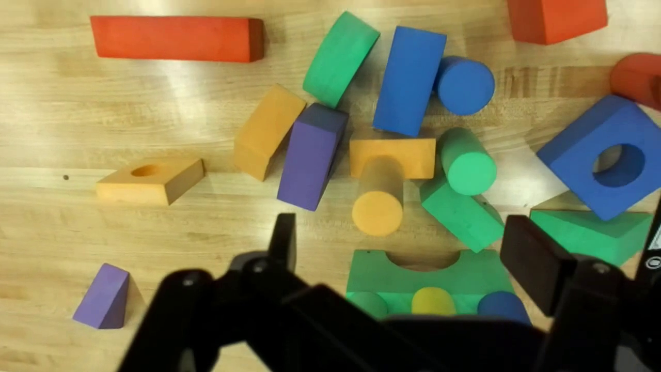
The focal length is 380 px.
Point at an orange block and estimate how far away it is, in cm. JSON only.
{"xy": [221, 39], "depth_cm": 32.7}
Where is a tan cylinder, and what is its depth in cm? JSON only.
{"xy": [377, 212], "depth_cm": 27.0}
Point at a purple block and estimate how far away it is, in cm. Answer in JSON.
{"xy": [320, 124], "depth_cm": 31.1}
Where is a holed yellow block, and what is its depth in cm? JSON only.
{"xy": [155, 180], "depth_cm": 35.8}
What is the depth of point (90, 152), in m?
0.438
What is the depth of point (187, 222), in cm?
44.9
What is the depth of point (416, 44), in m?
0.266
